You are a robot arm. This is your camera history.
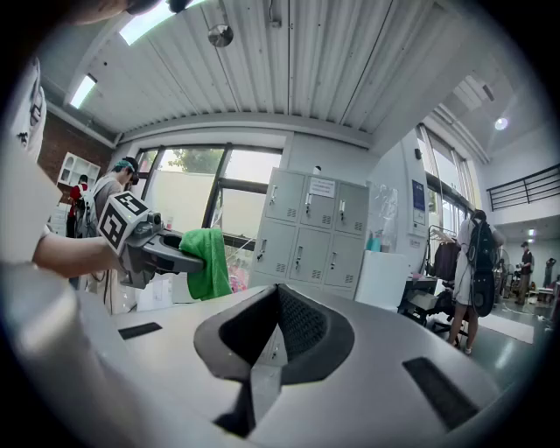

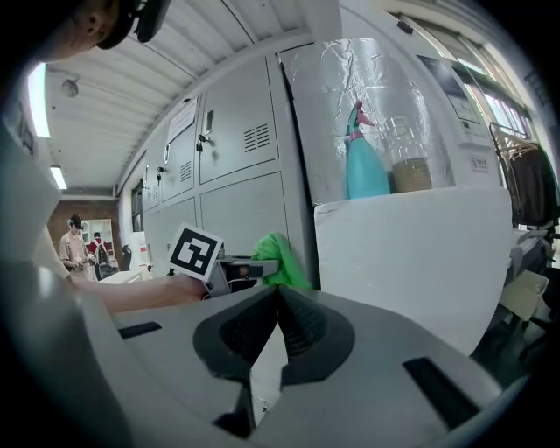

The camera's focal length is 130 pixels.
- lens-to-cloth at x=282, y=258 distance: 0.25 meters
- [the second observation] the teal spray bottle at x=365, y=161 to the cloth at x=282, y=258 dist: 0.25 meters
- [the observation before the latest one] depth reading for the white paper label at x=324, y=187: 1.10 meters
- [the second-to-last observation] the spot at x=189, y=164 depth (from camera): 2.01 meters
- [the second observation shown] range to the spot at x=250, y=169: 0.30 meters
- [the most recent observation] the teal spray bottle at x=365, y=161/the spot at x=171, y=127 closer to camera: The teal spray bottle at x=365, y=161
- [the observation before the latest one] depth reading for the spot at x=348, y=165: 1.60 meters
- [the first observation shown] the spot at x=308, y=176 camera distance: 1.12 meters
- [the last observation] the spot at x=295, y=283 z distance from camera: 0.24 meters
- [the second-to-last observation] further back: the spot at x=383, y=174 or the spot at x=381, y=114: The spot at x=383, y=174
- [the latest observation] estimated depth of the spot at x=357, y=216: 0.18 meters
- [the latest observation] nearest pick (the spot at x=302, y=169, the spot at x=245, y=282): The spot at x=245, y=282
